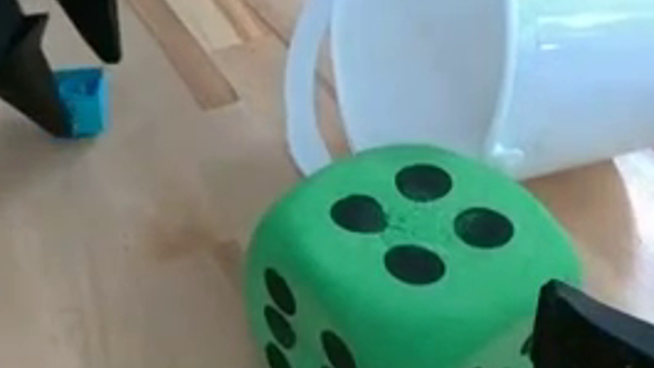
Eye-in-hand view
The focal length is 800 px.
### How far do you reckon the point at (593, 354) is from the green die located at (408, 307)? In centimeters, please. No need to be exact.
12 centimeters

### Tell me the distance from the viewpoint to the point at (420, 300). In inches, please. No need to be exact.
9 inches

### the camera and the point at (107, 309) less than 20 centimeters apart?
no

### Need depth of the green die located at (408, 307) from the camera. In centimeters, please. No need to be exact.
22 centimeters

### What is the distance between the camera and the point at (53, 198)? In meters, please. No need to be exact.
0.36 meters

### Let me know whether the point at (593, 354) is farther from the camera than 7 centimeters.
yes

